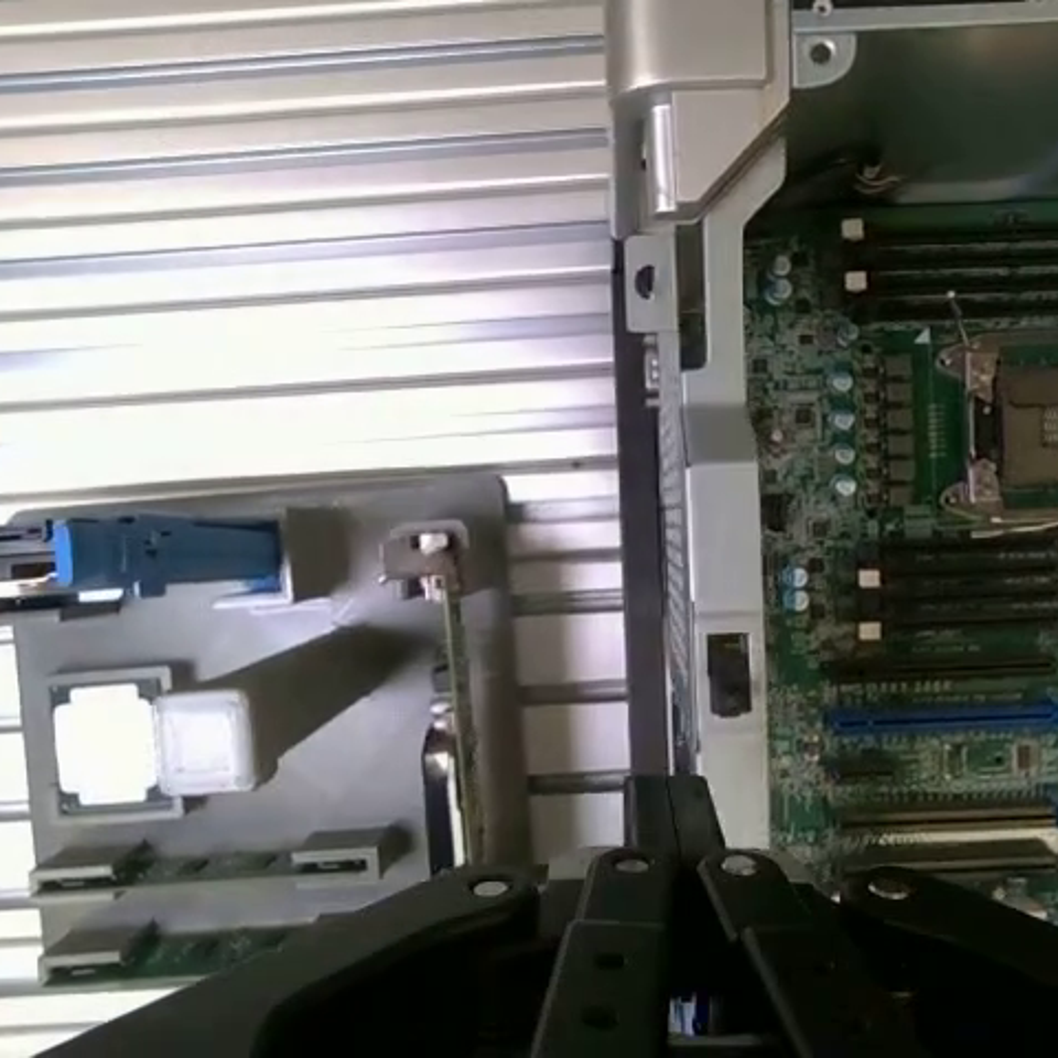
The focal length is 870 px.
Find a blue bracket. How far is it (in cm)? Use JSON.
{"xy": [148, 552], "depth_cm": 24.6}
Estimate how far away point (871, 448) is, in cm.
35.0
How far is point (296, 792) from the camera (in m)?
0.37
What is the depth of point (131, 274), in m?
0.38
